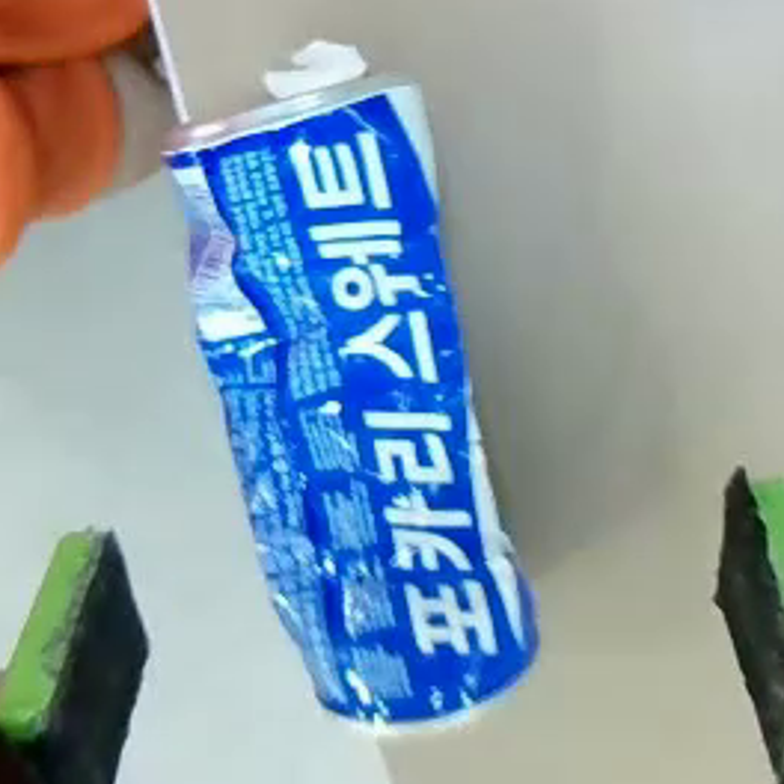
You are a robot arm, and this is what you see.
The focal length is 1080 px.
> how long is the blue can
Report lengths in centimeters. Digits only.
14
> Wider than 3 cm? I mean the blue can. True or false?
true
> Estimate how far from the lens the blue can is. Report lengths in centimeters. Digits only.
20
